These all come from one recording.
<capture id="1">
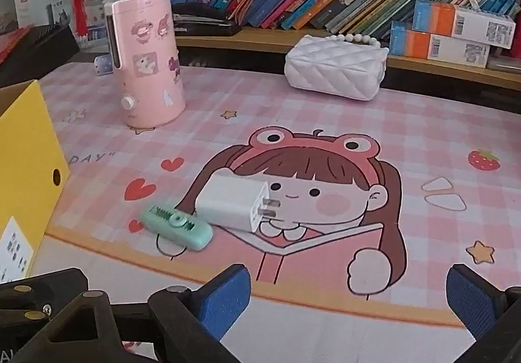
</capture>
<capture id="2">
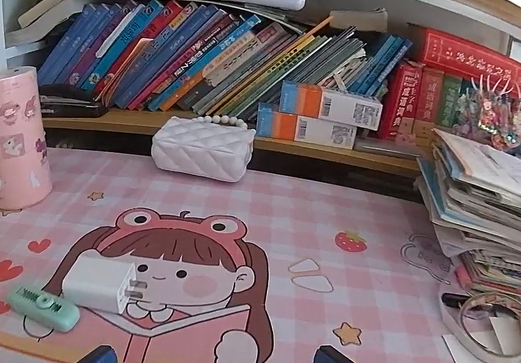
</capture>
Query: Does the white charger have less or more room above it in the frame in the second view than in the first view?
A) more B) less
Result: A) more
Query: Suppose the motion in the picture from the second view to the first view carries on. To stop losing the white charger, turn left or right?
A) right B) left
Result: A) right
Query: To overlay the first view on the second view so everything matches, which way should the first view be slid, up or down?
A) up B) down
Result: B) down
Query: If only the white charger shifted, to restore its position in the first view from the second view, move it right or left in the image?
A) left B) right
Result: B) right
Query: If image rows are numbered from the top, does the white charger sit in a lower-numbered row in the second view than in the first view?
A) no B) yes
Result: A) no
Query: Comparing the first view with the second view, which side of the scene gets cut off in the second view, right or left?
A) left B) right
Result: A) left
